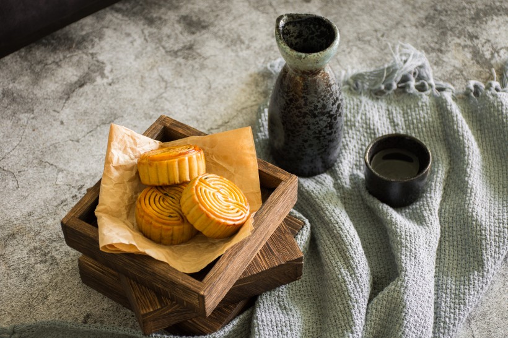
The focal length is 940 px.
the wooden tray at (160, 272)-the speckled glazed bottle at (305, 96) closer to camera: the wooden tray
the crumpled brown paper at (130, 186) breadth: 12.9 cm
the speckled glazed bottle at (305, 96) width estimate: 6.1 cm
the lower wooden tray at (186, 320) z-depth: 75.1 cm
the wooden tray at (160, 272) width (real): 15.2 cm
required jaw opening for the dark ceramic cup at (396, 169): 5.6 cm
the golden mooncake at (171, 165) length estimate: 5.1 cm
